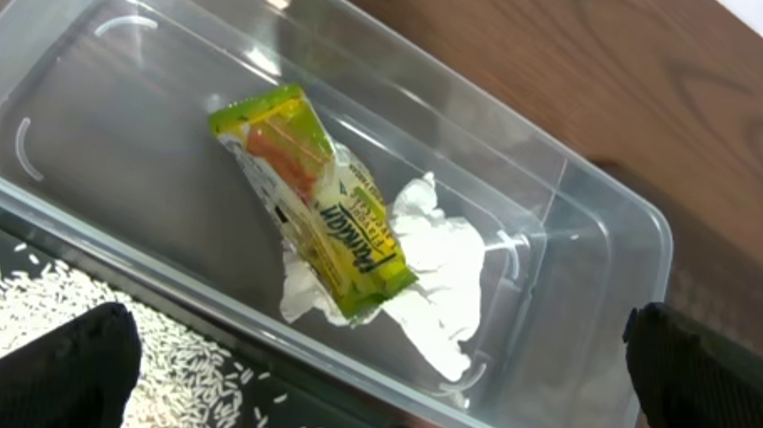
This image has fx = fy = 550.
The yellow-green wrapper — how wide is it in reality? (in m) Return JSON. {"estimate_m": 0.057}
Quick question, how long is the yellow-green wrapper? (in m) Return JSON. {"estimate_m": 0.129}
Looking at this photo, what's the depth of the yellow-green wrapper? (in m) Return JSON. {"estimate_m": 0.284}
How far is the crumpled tissue at (436, 282) from the yellow-green wrapper at (316, 202)? (in m) Return JSON. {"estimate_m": 0.079}
